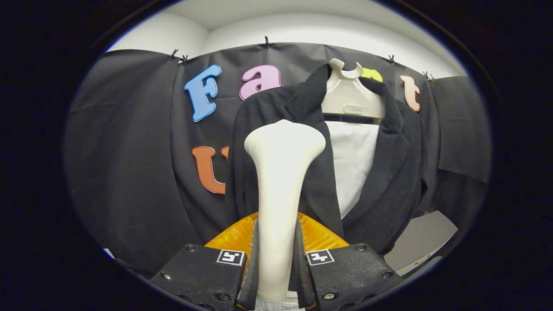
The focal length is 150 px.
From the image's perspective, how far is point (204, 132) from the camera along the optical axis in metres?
0.682

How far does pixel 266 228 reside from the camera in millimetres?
104

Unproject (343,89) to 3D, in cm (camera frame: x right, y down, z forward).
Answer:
(11.2, -13.0, 20.8)

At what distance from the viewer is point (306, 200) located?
198mm

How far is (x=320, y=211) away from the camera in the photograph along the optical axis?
190 mm

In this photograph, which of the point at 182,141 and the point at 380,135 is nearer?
the point at 380,135

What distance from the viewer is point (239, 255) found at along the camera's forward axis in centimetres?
6.2

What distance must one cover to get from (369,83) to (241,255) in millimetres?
332

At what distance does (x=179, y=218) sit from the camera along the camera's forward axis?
65.0cm

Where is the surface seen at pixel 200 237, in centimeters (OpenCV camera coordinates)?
(-52.4, 63.4, 75.0)

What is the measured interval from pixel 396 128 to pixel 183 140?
867mm

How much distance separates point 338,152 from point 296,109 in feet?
0.312

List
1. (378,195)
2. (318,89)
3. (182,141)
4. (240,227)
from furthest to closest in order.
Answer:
(182,141) > (318,89) > (378,195) > (240,227)

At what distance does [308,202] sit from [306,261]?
5.50 inches

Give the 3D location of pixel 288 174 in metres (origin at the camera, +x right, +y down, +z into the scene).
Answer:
(0.010, 0.018, 0.121)

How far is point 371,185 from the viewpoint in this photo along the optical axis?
177 mm

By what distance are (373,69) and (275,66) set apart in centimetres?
49.0

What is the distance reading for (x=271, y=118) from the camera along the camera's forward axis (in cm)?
21.4

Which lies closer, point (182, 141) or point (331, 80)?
point (331, 80)

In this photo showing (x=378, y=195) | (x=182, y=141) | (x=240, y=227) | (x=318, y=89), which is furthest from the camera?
(x=182, y=141)

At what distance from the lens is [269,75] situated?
0.590 m

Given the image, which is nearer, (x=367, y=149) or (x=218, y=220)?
(x=367, y=149)

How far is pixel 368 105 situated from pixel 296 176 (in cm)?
20.3
